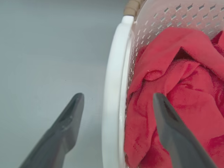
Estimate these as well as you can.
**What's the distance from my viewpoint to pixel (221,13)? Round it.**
19 centimetres.

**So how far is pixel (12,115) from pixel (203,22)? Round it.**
29 centimetres.

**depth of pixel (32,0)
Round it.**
29 centimetres.

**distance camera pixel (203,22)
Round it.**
20 centimetres.

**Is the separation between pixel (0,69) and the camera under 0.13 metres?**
No.

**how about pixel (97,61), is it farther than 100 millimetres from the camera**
Yes.

